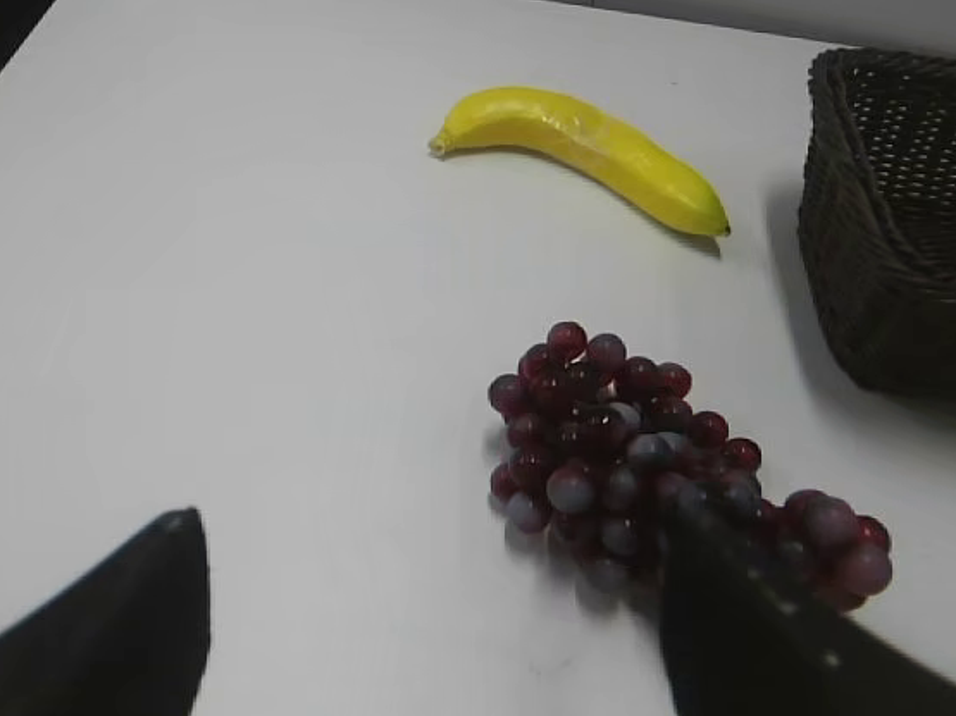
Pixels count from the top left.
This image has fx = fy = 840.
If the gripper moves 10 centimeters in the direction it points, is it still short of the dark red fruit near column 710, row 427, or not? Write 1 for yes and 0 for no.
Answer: 1
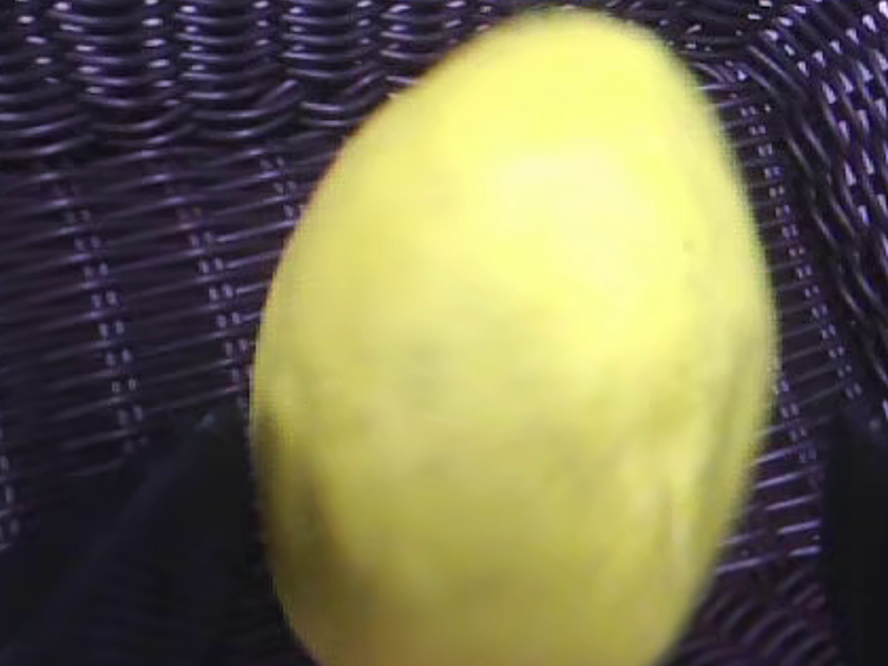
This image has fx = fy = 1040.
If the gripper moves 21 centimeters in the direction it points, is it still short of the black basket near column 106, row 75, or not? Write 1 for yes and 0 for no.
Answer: 0
